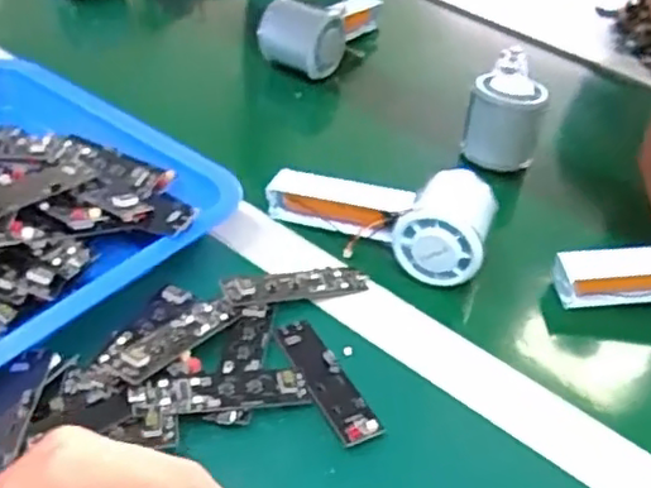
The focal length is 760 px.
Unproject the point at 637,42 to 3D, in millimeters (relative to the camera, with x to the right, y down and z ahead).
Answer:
(318, -205, 775)

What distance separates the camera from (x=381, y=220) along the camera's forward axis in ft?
1.66

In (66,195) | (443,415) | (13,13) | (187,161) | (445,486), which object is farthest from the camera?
(13,13)

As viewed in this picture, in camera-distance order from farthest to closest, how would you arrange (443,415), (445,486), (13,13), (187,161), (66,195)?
(13,13)
(187,161)
(66,195)
(443,415)
(445,486)

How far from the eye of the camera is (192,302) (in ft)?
1.49

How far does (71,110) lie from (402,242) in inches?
10.78

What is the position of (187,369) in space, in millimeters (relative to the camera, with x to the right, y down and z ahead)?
(-73, 67, 407)

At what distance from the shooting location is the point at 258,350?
43.4 centimetres

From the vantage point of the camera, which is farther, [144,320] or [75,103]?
[75,103]

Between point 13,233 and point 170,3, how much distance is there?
527 millimetres

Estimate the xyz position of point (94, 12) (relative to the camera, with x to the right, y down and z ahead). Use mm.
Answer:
(-273, -273, 934)

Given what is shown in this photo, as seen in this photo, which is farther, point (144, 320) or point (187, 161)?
point (187, 161)

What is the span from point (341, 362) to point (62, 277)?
16.5 centimetres

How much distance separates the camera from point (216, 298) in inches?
17.95

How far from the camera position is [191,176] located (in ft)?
1.71

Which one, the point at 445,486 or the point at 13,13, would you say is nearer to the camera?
the point at 445,486

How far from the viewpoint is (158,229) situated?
470 mm

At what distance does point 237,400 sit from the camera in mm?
399

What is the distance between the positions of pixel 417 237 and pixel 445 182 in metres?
0.06

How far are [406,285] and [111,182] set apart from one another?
8.03 inches

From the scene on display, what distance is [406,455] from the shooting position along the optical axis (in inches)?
15.40

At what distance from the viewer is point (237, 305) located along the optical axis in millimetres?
452

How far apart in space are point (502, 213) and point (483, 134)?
0.224ft
